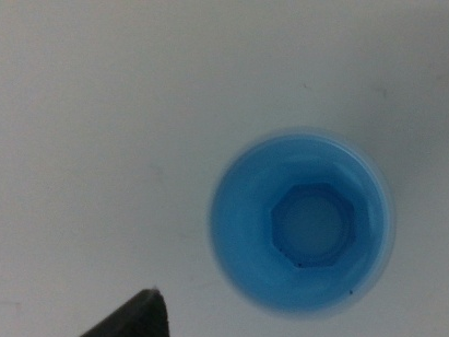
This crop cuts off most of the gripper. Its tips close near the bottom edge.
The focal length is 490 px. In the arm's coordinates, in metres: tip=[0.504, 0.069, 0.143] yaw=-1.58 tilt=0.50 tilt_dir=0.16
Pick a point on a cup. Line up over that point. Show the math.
Cup: at (302, 223)
Spot straight below the gripper: (327, 300)
Error right in the picture ~ -0.012 m
Error up in the picture ~ 0.040 m
Picture right, in the arm's axes = (cos(yaw), sin(yaw)) = (cos(-1.58), sin(-1.58)) = (-0.009, -1.000)
Picture up, in the arm's axes = (-sin(yaw), cos(yaw)) = (1.000, -0.009)
Move = error right * picture right + error up * picture up = -0.012 * (-0.009, -1.000) + 0.040 * (1.000, -0.009) = (0.040, 0.012) m
New position = tip + move = (0.504, 0.069) + (0.040, 0.012) = (0.544, 0.081) m
Length of the move = sqrt(0.040**2 + 0.012**2) = 0.042 m
Lined up before the move (within 0.02 m)? 0.042 >= 0.02, so no
